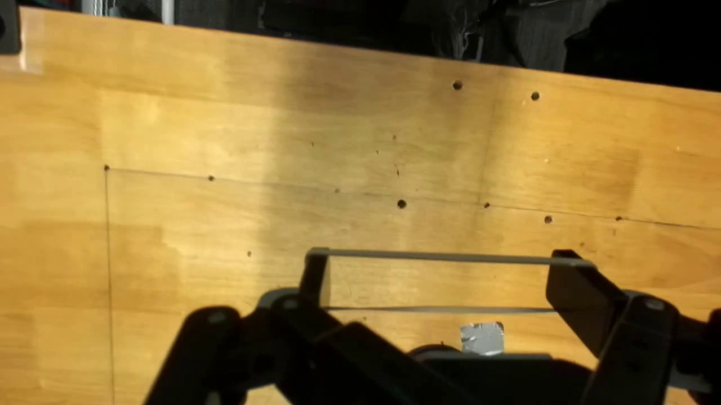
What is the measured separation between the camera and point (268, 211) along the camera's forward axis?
430 millimetres

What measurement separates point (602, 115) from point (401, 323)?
30.6 cm

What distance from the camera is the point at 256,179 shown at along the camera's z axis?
1.387 ft

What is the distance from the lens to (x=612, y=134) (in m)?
0.429

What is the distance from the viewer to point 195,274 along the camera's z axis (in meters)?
0.439

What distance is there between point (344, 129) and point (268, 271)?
17.2 cm

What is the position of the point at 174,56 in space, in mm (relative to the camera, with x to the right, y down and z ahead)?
(-180, -143, 396)

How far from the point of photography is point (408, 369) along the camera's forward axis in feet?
0.272

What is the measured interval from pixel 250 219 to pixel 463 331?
10.47 inches

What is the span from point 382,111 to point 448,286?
0.204m

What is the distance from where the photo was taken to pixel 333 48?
404mm

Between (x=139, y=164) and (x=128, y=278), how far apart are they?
12.3 centimetres

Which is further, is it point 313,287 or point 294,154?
point 294,154

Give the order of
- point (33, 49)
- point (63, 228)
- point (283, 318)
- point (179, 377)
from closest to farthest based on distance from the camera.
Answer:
point (179, 377), point (283, 318), point (33, 49), point (63, 228)

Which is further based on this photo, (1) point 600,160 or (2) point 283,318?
(1) point 600,160

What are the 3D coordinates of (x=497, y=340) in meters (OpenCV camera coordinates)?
(0.153, 0.154, 0.469)

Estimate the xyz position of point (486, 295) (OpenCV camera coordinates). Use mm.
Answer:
(138, 100, 460)

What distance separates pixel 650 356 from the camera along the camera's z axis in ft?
0.285

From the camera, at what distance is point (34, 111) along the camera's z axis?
39.9 centimetres

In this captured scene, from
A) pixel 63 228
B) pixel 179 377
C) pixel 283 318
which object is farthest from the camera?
pixel 63 228

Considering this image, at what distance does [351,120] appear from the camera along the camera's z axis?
0.417 m

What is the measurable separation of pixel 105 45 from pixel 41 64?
63mm
